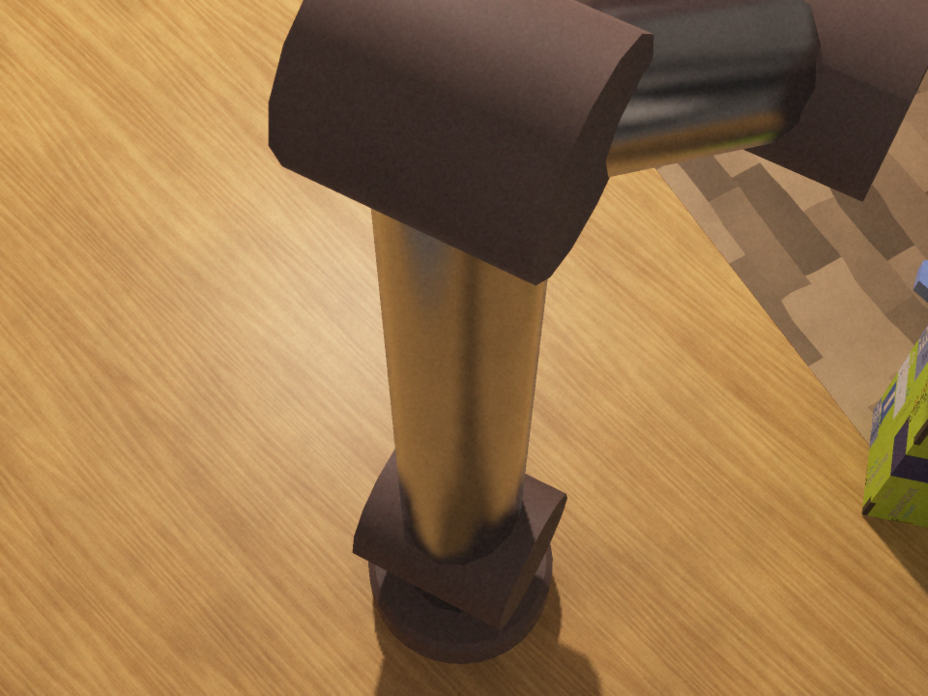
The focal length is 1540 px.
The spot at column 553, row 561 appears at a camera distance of 913 millimetres.
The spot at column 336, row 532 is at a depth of 920 millimetres.
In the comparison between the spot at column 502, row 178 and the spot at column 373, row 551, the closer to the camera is the spot at column 502, row 178.
